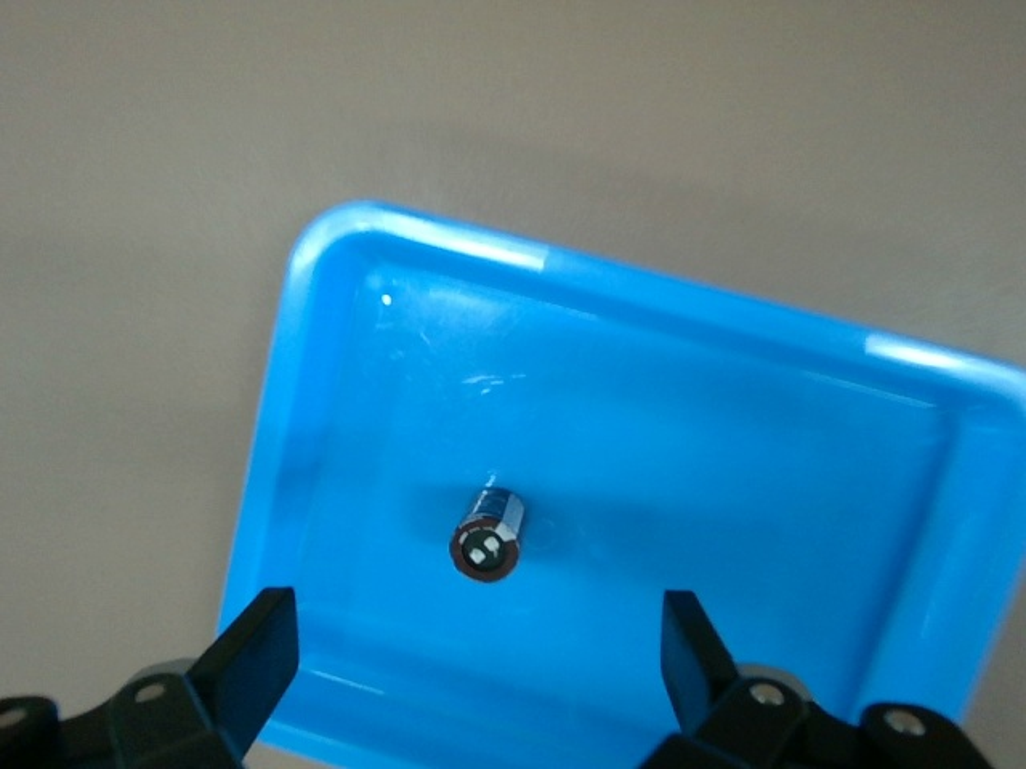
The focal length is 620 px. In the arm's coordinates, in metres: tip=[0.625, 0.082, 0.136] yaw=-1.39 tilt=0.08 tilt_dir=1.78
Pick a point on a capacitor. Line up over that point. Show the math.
Capacitor: pixel (486, 537)
Where the gripper would land: (520, 497)
Error right in the image ≈ -0.012 m
Error up in the image ≈ -0.008 m
Image right, in the arm's axes = (cos(yaw), sin(yaw)) = (cos(-1.39), sin(-1.39)) = (0.180, -0.984)
Image up, in the arm's axes = (-sin(yaw), cos(yaw)) = (0.984, 0.180)
Move = error right * image right + error up * image up = -0.012 * (0.180, -0.984) + (-0.008) * (0.984, 0.180) = (-0.010, 0.010) m
Target = tip + move = (0.625, 0.082) + (-0.010, 0.010) = (0.615, 0.092) m
Distance to move = sqrt((-0.010)^2 + 0.010^2) = 0.014 m
Already lined up (within 0.02 m)? 0.014 < 0.02, so yes
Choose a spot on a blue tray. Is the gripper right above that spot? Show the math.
Blue tray: pixel (818, 473)
Where the gripper would land: (520, 497)
Error right in the image ≈ 0.140 m
Error up in the image ≈ 0.009 m
Image right, in the arm's axes = (cos(yaw), sin(yaw)) = (cos(-1.39), sin(-1.39)) = (0.180, -0.984)
Image up, in the arm's axes = (-sin(yaw), cos(yaw)) = (0.984, 0.180)
Move = error right * image right + error up * image up = 0.140 * (0.180, -0.984) + 0.009 * (0.984, 0.180) = (0.034, -0.136) m
Target = tip + move = (0.625, 0.082) + (0.034, -0.136) = (0.659, -0.054) m
Distance to move = sqrt(0.034^2 + (-0.136)^2) = 0.140 m
Lined up (within 0.02 m)? 0.140 >= 0.02, so no
